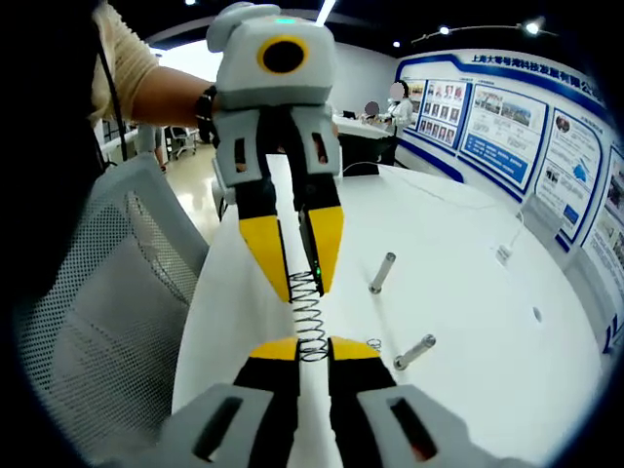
**How much extra depth does point (188, 249) have over point (428, 329)? Round it. Don't use digits.**
Four centimetres

**Can you tell me whether point (472, 131) or point (360, 324) is closer to the camera?**
Point (360, 324)

**What is the depth value of point (281, 270)? Round it. Don't use digits.**
Ten centimetres

